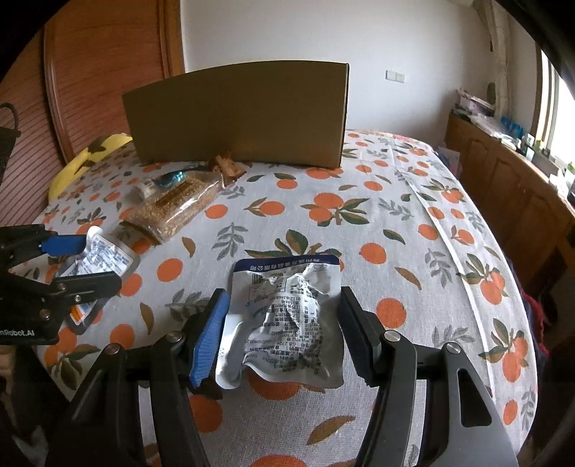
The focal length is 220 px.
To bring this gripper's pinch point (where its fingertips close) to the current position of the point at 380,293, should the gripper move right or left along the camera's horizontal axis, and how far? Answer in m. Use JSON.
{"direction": "right", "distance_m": 0.060}

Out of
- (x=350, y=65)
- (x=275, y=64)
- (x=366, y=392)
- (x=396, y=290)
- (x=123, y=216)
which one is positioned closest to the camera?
(x=366, y=392)

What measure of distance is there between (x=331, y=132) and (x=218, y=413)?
248 mm

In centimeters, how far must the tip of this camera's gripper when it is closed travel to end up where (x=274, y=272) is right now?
1.8

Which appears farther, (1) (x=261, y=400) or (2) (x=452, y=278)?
(2) (x=452, y=278)

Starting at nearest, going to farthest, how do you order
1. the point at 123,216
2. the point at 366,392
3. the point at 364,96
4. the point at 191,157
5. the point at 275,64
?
the point at 366,392
the point at 275,64
the point at 123,216
the point at 191,157
the point at 364,96

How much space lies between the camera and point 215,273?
0.14 meters

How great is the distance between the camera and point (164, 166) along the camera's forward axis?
0.884 ft

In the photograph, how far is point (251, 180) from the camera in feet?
0.74

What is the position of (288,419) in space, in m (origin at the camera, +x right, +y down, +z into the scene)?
(0.003, 0.083, 0.076)

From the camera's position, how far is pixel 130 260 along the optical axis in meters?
0.14

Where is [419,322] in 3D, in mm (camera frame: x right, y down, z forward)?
(83, 51, 107)

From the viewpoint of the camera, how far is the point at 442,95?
49.60 inches

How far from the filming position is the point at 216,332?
0.09 m

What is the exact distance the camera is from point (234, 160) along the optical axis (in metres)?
0.26

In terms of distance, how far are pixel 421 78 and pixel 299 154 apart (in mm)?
2002

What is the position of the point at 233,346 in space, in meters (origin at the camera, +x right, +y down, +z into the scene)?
(-0.022, 0.050, 0.093)

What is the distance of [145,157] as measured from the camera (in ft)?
0.92

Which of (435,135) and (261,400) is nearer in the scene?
(261,400)

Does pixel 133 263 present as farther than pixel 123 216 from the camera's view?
No

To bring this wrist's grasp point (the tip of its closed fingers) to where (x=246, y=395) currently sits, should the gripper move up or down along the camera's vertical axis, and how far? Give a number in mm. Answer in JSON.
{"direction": "down", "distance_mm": 38}

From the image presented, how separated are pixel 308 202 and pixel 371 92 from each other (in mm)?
1918

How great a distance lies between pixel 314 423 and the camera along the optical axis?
7.4 centimetres

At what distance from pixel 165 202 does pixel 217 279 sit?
0.09 meters

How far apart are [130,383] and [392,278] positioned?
15.2 centimetres

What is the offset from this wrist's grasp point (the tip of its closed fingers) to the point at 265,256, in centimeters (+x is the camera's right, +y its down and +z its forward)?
(-1.2, -2.4, 2.1)

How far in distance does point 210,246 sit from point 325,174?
146 mm
